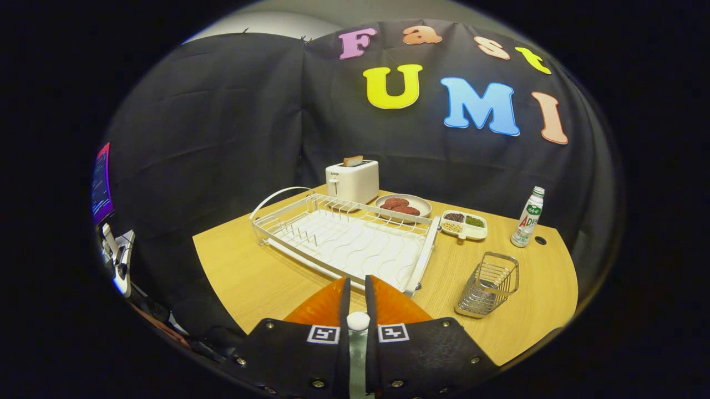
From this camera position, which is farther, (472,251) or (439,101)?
(439,101)

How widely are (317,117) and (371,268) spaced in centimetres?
93.7

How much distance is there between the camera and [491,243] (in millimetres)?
408

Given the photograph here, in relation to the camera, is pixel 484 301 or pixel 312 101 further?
pixel 312 101

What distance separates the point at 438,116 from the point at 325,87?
24.98 inches

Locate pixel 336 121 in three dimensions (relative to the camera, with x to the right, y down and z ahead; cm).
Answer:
(-12.0, -51.7, 85.1)

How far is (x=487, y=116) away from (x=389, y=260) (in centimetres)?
74.3

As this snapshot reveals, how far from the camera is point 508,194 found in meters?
0.592

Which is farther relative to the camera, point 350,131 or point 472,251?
point 350,131

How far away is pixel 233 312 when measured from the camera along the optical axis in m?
0.204

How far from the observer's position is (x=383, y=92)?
68.9 centimetres

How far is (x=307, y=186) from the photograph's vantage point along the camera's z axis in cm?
111.0

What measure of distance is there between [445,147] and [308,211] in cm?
62.7

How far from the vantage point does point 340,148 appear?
90.9 centimetres

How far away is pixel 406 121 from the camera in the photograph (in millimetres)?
706

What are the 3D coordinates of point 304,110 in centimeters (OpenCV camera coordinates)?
(-32.7, -65.6, 90.1)

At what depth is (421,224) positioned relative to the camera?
52.3 cm
